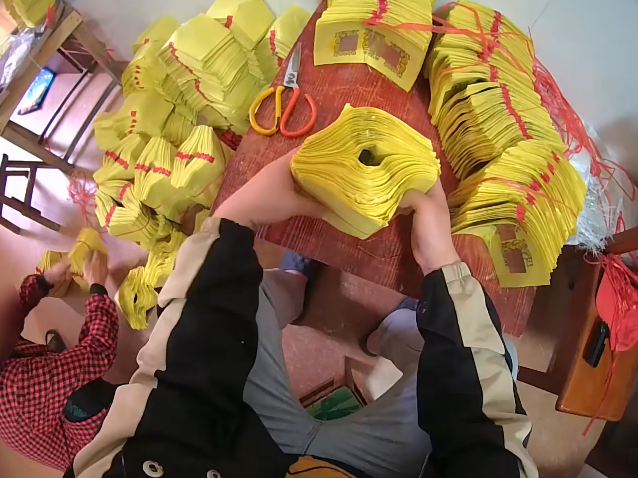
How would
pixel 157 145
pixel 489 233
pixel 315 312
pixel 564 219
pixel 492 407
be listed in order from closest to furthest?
1. pixel 492 407
2. pixel 564 219
3. pixel 489 233
4. pixel 157 145
5. pixel 315 312

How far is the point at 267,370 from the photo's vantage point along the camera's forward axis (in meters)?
0.405

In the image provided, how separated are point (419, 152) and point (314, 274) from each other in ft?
1.971

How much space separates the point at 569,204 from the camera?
36.2 centimetres

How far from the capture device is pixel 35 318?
909 mm

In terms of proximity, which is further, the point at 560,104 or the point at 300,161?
the point at 560,104

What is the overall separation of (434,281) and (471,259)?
15.9cm

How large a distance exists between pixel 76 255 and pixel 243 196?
2.519 feet

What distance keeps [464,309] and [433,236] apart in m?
0.099

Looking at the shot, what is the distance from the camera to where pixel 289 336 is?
0.899m

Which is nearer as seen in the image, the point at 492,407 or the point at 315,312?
the point at 492,407

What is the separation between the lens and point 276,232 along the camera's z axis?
480 millimetres

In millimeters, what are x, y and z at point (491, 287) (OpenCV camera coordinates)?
(309, 80, 475)

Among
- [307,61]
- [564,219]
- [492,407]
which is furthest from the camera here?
[307,61]

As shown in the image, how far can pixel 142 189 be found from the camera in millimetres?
706

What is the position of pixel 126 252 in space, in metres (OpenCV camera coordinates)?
(-0.697, 0.039, 0.950)

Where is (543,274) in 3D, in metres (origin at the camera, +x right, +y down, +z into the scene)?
(0.331, 0.042, 0.355)

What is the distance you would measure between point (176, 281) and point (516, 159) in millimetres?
484

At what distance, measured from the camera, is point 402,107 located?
0.519 meters

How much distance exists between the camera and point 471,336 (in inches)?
12.43

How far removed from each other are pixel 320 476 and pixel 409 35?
0.638m

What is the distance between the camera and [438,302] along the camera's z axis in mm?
356

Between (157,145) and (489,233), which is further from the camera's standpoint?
(157,145)
